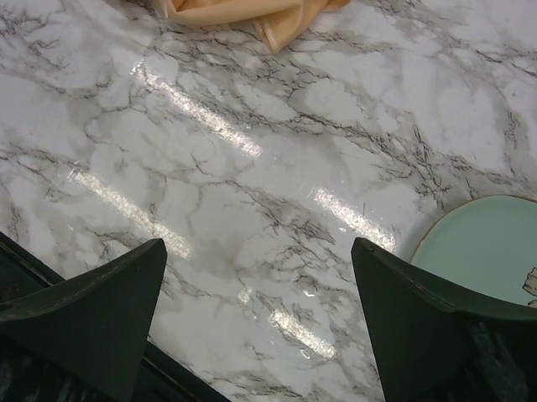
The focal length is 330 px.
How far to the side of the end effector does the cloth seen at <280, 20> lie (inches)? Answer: 0.7 inches to the right
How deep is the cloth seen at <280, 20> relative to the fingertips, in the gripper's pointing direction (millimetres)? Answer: about 287 millimetres
